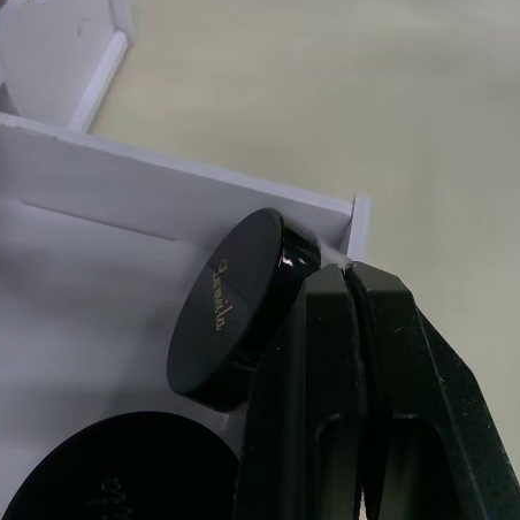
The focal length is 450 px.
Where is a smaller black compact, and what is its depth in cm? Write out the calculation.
Location: (236, 308)
Opposite edges: (187, 397), (286, 223)
Size in the image = sqrt((286 - 187)**2 + (397 - 223)**2) = 200 px
True size ~ 4.7 cm
Depth = focal length * true size / size in the image = 450 * 4.7 / 200 = 10.6 cm
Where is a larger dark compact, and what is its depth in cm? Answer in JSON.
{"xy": [106, 475], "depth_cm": 9.9}
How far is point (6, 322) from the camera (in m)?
0.15
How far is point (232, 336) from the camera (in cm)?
9.9
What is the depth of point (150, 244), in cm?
16.8
